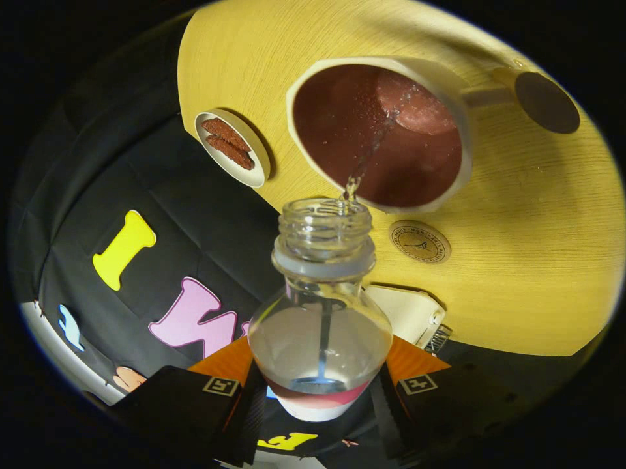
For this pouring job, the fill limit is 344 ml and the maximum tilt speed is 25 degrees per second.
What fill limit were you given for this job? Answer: 344 ml
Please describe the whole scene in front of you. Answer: My gripper is holding a clear open bottle, with clear liquid running between its mouth and a tilted container that is reddish-brown inside. Behind them is a yellowish wood-grain surface with a small white dish of reddish-brown pieces and a round coaster. Colorful letter shapes lie on black fabric to the left.
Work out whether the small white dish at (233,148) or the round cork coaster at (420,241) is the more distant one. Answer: the small white dish
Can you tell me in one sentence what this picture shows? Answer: A gripper holds a clear open bottle by a tilted container with a reddish-brown inside, and a stream of clear liquid runs between them.
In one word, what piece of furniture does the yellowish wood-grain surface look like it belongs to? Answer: Table
